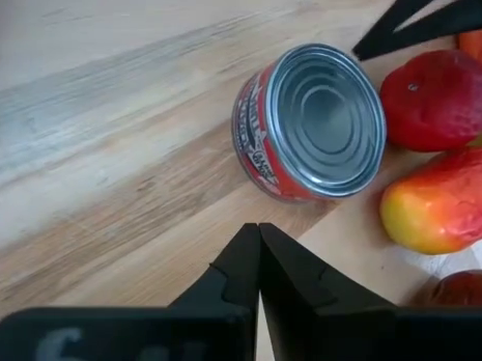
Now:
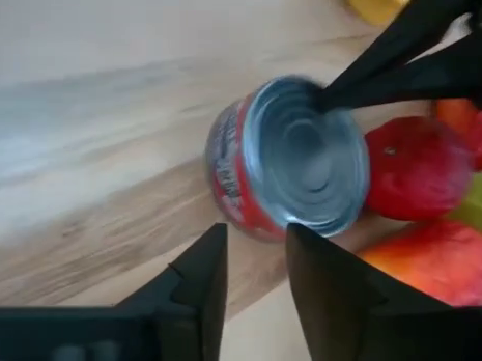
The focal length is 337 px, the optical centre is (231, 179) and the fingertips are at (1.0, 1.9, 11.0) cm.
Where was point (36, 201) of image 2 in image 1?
[113, 165]
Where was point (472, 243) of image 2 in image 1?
out of view
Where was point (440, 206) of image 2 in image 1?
[466, 134]
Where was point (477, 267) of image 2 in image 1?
out of view
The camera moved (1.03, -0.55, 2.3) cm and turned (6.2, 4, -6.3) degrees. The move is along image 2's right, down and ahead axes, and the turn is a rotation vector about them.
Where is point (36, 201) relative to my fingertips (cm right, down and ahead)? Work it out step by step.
In image 1: (113, 165)
Lens distortion: small
With the camera's turn undone = (113, 165) rotated by (-6.2, -4, 6.3) degrees = (86, 187)
Disparity in x = 86 - 36 = 50 px
Pixels from centre = 86 - 231 = -145 px
Depth = (focal length × move right - pixels from centre × move ahead) / disparity = (337 × 1.03 - (-145) × 2.3) / 50 = (347.11 - (-333.5)) / 50 = 680.61 / 50 = 13.6 cm
Right of the camera = (x - centre x) × depth / focal length = (36 - 231) × 13.6 / 337 = -7.9 cm
Down from the camera = (y - centre y) × depth / focal length = (201 - 179) × 13.6 / 337 = 0.9 cm
From the fingertips = (right, down, depth) - fingertips = (-7.9, 0.9, 13.6) - (1.0, 1.9, 11.0) = (-8.9, -1.0, 2.6) cm
Between the fingers? no
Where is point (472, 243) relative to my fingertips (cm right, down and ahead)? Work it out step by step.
In image 1: out of view, so can't triangulate
Depth by eye ≈ 19.5 cm
Right of the camera ≈ 14.1 cm
Down from the camera ≈ 3.7 cm
From the fingertips = (right, down, depth) - fingertips = (14.1, 3.7, 19.5) - (1.0, 1.9, 11.0) = (13.1, 1.8, 8.5) cm
Between the fingers? no
